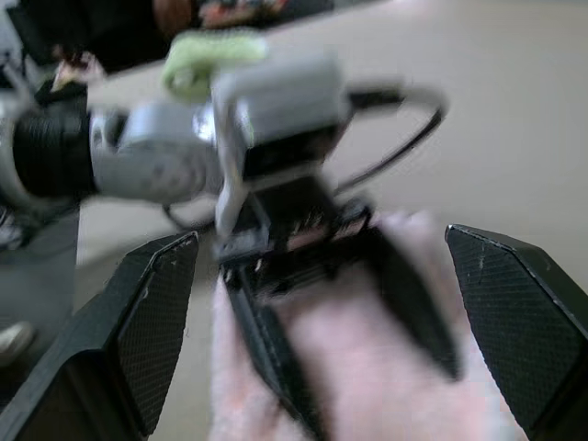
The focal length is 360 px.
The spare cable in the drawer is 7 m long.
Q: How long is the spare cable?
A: 7 m.
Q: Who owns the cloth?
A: Can't tell from the photo.
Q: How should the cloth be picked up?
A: Pinch a fold or edge gently.
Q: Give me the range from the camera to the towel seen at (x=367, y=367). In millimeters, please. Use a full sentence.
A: The towel seen at (x=367, y=367) lies at roughly 154 millimetres from the camera.
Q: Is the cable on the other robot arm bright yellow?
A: No, it's dark.
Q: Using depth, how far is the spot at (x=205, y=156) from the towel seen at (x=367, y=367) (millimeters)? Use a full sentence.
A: The distance separating the spot at (x=205, y=156) and the towel seen at (x=367, y=367) is roughly 151 millimetres.
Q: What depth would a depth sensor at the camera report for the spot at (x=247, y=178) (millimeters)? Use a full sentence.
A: The spot at (x=247, y=178) appears at a camera distance of 155 millimetres.
